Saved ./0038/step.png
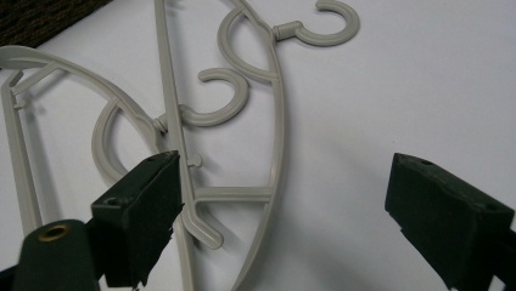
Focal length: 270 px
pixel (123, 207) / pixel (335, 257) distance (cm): 12.4
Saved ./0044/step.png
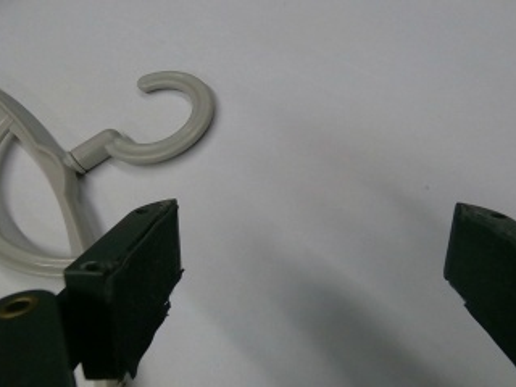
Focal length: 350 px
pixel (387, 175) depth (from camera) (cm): 16.1
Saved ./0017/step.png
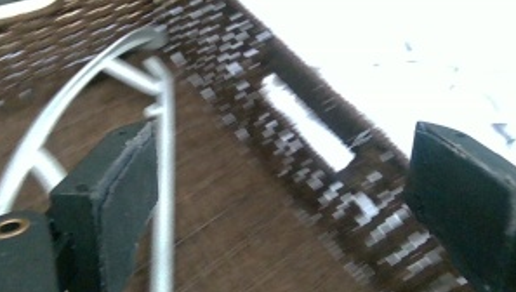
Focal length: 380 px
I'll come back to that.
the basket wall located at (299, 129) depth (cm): 25.5
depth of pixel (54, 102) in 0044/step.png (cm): 22.1
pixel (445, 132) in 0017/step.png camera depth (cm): 9.1
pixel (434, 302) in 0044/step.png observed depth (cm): 13.2
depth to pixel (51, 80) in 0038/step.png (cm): 27.8
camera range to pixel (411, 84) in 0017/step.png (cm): 42.2
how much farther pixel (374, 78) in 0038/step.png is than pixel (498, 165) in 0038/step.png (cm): 5.2
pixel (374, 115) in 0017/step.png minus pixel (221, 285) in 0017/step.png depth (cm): 12.8
